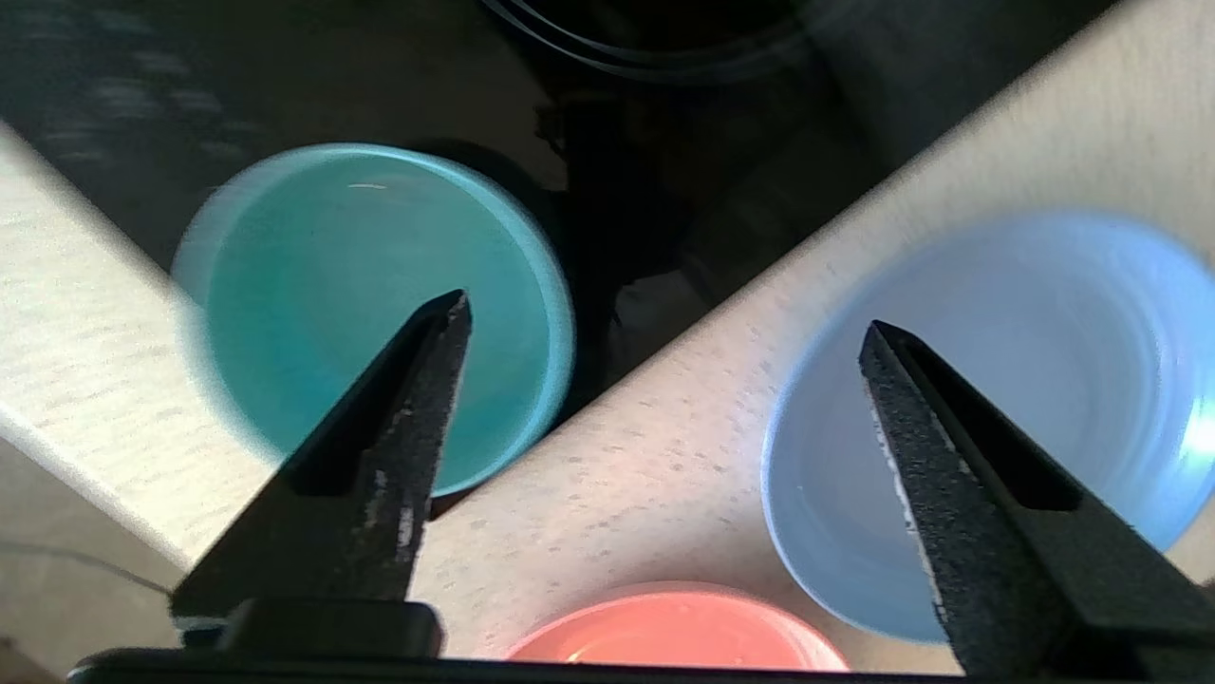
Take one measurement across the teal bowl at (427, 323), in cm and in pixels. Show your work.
True size ≈ 15.5 cm
Endpoints: (170, 269), (574, 355)
Size in the image = √((574 - 170)² + (355 - 269)²) = 413 px
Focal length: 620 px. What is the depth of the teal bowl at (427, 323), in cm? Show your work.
Distance = focal length · true size / size in the image = 620 · 15.5 / 413 = 23.3 cm
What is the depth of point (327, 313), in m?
0.240
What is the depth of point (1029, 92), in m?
0.231
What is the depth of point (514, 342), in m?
0.247
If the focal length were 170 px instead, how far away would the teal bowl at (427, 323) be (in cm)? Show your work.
Distance = focal length · true size / size in the image = 170 · 15.5 / 413 = 6.4 cm
